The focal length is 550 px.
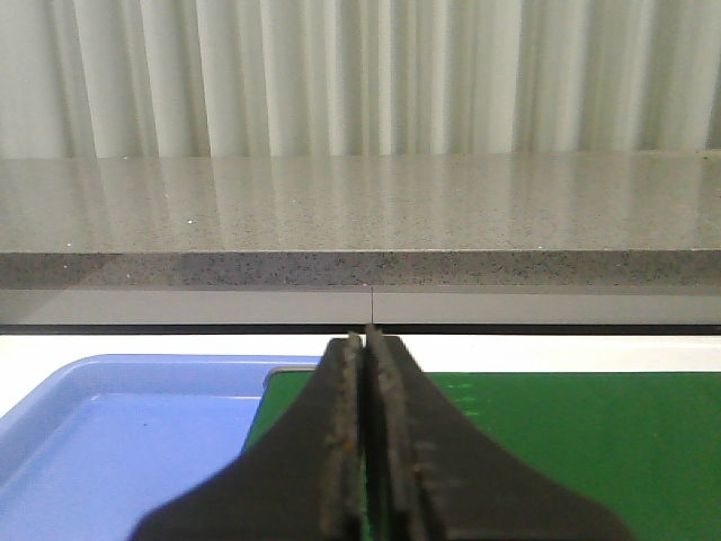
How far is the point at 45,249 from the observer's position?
600 millimetres

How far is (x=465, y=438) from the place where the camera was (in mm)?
77

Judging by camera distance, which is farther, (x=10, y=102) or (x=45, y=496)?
(x=10, y=102)

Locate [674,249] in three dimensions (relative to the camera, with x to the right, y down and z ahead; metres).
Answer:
(0.306, 0.004, 0.545)

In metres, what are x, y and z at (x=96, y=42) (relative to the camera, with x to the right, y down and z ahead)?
(-0.505, -0.387, 1.062)

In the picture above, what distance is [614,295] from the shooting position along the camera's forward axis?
0.57 m

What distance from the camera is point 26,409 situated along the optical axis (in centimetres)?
42.7

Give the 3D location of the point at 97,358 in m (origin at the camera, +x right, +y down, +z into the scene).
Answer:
(-0.236, 0.102, 0.498)

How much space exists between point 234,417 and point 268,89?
755mm

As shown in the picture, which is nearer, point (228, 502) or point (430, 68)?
point (228, 502)

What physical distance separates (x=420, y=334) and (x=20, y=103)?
96.6 centimetres

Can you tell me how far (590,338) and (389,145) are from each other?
0.61 m

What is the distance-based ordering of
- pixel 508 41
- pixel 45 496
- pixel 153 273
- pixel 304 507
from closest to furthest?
pixel 304 507
pixel 45 496
pixel 153 273
pixel 508 41

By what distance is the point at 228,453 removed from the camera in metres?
0.42

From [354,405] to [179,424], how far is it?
1.334 feet

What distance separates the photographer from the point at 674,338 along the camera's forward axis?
0.56 metres

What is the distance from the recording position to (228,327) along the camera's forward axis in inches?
24.37

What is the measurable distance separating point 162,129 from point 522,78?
0.70 m

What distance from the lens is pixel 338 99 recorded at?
1.05m

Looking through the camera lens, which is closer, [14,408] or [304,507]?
[304,507]

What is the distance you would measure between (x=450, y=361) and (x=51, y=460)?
34.5 centimetres

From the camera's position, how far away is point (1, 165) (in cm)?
111.2

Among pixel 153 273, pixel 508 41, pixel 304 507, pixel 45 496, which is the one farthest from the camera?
pixel 508 41
